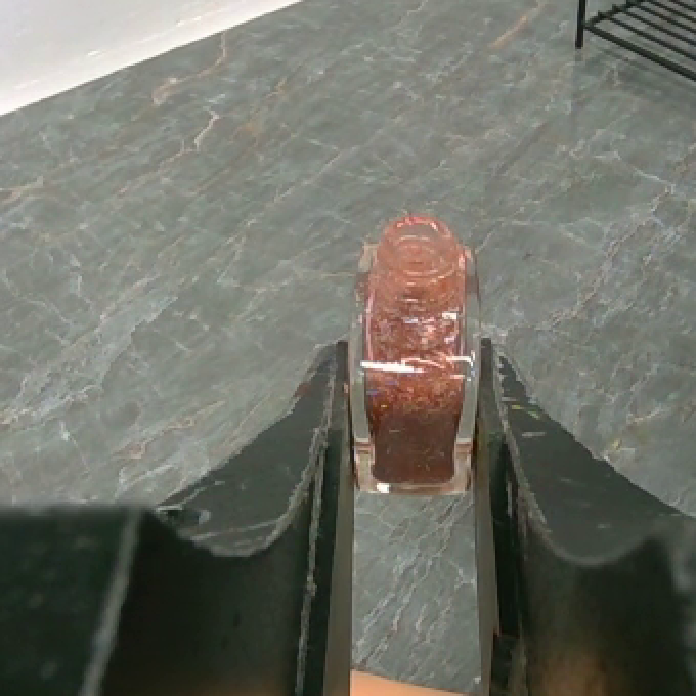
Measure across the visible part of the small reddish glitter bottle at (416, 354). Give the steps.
Actual size ≈ 1.9 cm
Edge pixels: (351, 354), (477, 354)
Size in the image = 477 − 351 = 126 px
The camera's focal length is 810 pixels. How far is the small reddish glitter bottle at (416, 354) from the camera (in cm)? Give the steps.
Distance from the camera = focal length × actual size / size in the image = 810 × 1.9 / 126 = 12.2 cm
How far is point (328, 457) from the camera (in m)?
0.098
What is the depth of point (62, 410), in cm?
35.5
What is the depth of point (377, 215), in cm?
44.1
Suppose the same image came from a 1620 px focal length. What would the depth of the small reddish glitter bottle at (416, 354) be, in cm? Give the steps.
Distance from the camera = focal length × actual size / size in the image = 1620 × 1.9 / 126 = 24.4 cm
